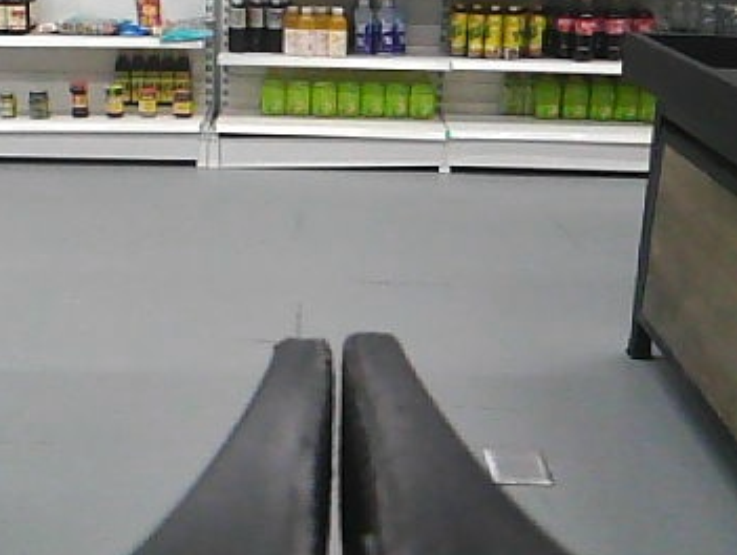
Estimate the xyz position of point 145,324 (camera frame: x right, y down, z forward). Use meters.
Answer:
(-0.540, 0.114, 2.536)

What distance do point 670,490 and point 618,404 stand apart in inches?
12.29

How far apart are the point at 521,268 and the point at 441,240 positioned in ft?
1.00

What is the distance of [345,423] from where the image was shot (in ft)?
0.35

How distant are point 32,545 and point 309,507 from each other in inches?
69.65

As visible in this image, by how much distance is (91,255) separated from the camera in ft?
9.74

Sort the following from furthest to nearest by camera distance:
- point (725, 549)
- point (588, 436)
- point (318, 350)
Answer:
point (588, 436), point (725, 549), point (318, 350)

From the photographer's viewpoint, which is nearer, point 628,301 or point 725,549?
point 725,549

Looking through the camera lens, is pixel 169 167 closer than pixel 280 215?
No

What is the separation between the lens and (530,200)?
3.60 metres

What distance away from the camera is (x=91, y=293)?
2.71 m

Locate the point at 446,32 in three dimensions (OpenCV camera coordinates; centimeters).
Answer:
(30.6, -96.1, 402.4)

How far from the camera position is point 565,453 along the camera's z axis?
80.79 inches

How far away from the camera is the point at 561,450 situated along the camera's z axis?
6.758ft

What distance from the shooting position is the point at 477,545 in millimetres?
79

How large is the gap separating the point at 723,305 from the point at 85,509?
1172 millimetres

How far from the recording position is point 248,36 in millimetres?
3838

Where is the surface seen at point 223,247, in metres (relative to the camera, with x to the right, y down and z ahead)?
(-0.428, -0.089, 3.058)

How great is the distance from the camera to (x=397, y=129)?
12.741 ft

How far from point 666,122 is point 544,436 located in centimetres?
69.8

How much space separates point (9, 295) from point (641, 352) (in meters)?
1.57

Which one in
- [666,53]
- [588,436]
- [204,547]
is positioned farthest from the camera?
[588,436]

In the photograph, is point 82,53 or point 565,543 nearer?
point 565,543
